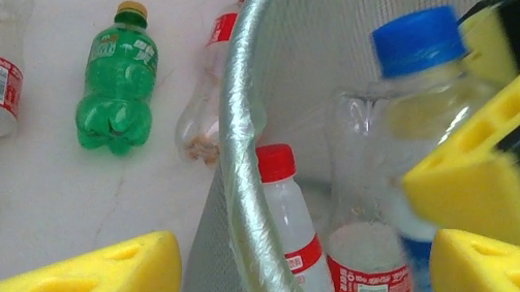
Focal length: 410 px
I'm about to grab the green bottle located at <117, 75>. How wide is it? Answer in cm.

5.9 cm.

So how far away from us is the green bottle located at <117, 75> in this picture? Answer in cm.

34.9 cm.

